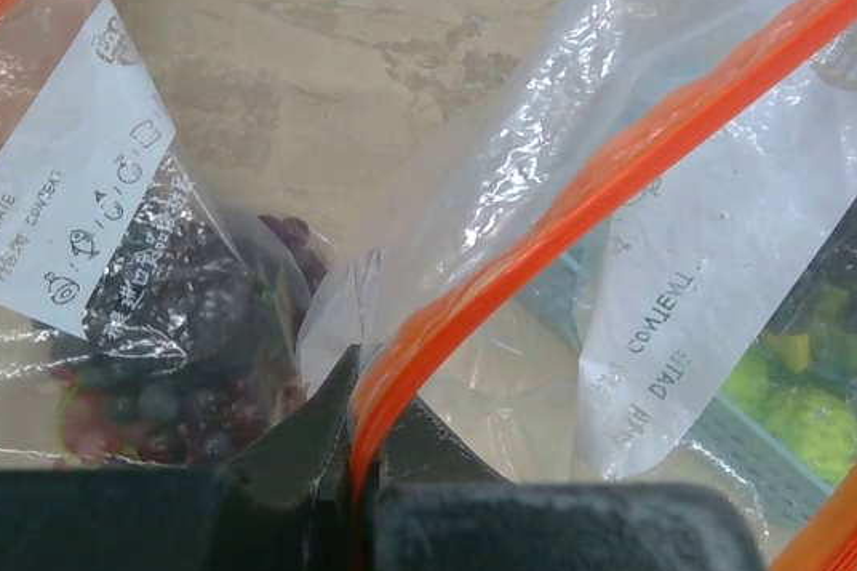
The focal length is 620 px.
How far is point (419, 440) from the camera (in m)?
0.09
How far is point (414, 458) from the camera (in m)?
0.08
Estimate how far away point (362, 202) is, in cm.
42.8
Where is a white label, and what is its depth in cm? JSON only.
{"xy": [34, 237], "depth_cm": 22.7}
